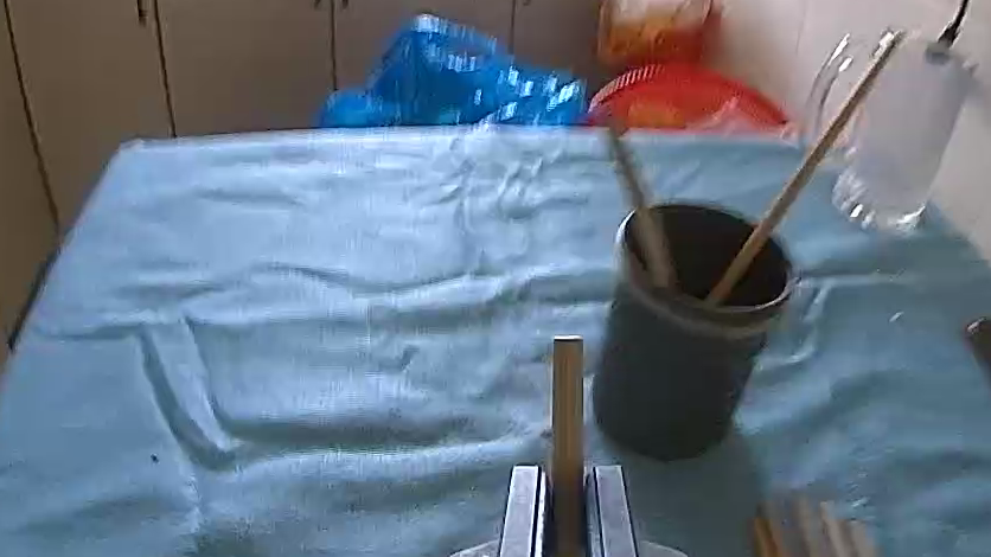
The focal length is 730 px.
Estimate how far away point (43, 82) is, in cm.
122.0
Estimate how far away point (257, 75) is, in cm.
136.3
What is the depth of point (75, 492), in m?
0.283
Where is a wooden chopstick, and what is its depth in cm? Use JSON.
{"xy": [748, 250], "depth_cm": 33.5}
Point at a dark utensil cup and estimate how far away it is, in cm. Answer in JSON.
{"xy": [676, 357], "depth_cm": 31.3}
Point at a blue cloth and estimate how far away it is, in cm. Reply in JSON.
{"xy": [274, 389], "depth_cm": 35.6}
